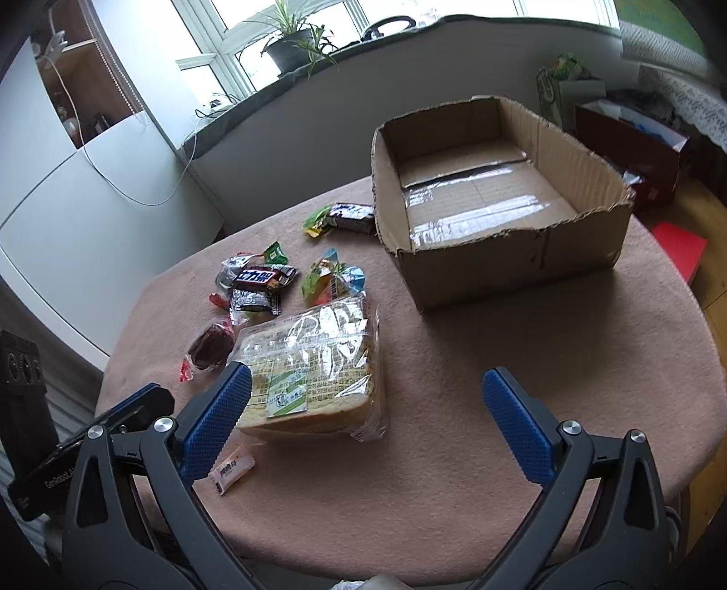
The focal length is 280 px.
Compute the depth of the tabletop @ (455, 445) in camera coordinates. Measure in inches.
Its depth is about 5 inches.
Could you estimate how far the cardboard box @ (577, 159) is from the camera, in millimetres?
It's roughly 159 millimetres from the lens.
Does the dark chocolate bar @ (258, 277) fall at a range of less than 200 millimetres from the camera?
No.
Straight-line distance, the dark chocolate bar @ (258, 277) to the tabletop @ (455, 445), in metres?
~0.24 metres
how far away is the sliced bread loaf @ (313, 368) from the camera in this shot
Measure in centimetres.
About 16 centimetres from the camera.
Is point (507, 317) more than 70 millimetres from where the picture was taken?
Yes.
